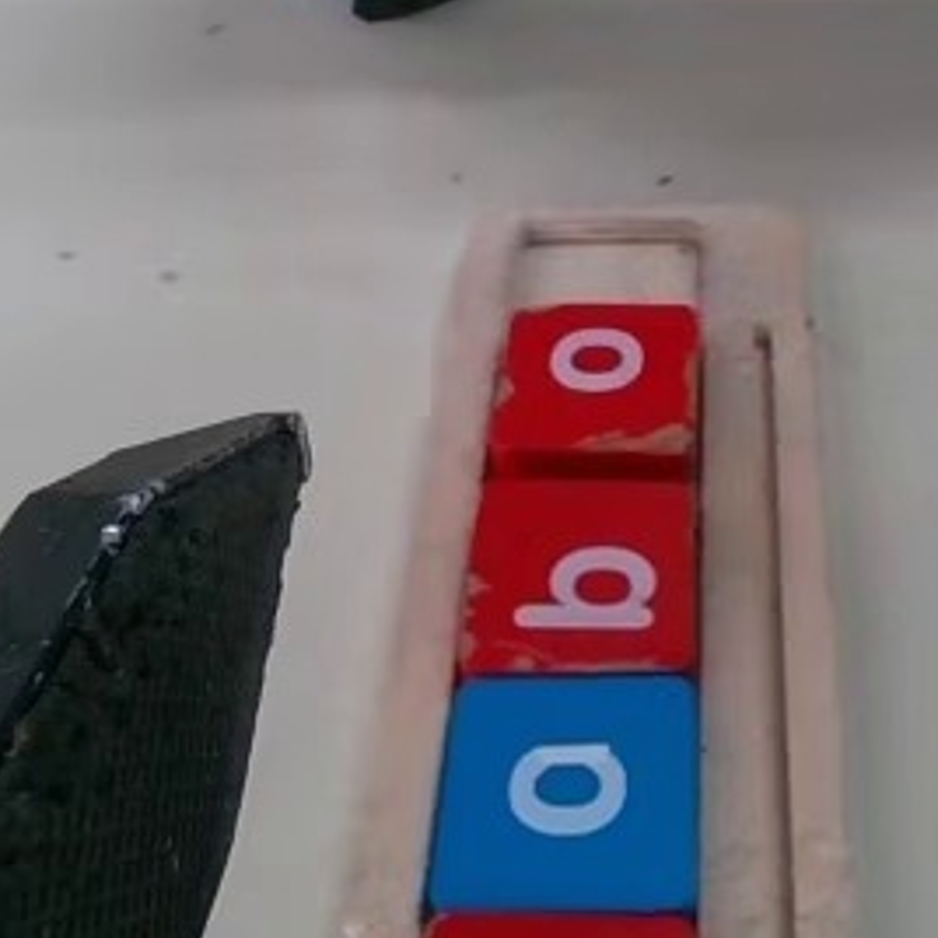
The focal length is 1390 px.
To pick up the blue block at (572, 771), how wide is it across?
I'd estimate 1.2 inches.
